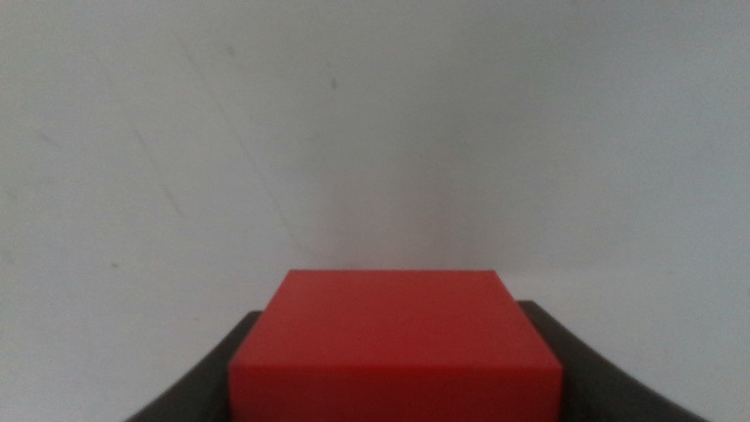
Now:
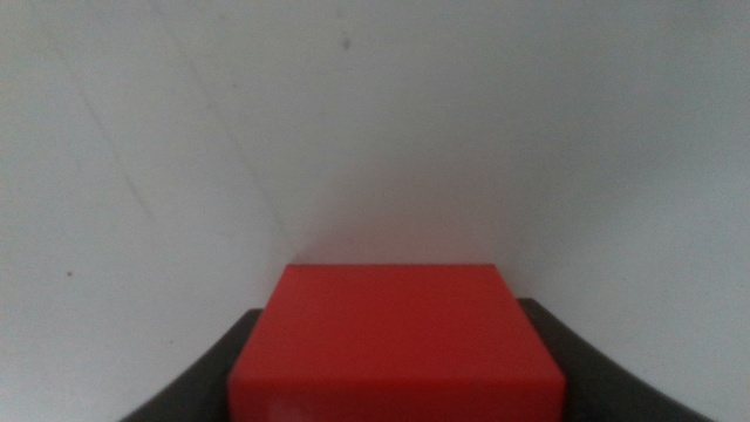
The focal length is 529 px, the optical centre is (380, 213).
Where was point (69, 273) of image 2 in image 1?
[119, 271]
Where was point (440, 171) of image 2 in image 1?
[413, 181]
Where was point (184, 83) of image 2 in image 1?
[216, 118]
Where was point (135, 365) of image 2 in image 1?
[170, 346]
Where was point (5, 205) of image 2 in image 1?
[69, 217]
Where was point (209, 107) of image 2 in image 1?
[235, 136]
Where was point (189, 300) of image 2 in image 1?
[216, 290]
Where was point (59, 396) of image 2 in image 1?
[105, 377]
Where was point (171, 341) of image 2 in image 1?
[201, 325]
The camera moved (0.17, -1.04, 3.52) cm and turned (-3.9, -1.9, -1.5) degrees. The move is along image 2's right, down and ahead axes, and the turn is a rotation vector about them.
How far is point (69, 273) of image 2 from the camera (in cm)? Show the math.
Same point in image 1: (119, 271)
Lens distortion: small
Corrected for the turn = (119, 271) rotated by (3.9, 1.9, 1.5) degrees = (141, 228)
Shift in x = 141 - 69 = 72 px
Pixels from centre = 141 - 380 = -239 px
Depth = (focal length * move right - pixels from centre * move ahead) / shift = (529 * 0.17 - (-239) * 3.52) / 72 = (89.93 - (-841.28)) / 72 = 931.21 / 72 = 12.9 cm
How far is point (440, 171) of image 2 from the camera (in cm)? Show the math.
Same point in image 1: (413, 181)
Lens distortion: small
Corrected for the turn = (413, 181) rotated by (3.9, 1.9, 1.5) degrees = (432, 146)
Shift in y = 146 - 171 = -25 px
Pixels from centre = 146 - 213 = -67 px
Depth = (focal length * move down - pixels from centre * move ahead) / shift = (529 * (-1.04) - (-67) * 3.52) / (-25) = (-550.16 - (-235.84)) / (-25) = -314.32 / (-25) = 12.6 cm
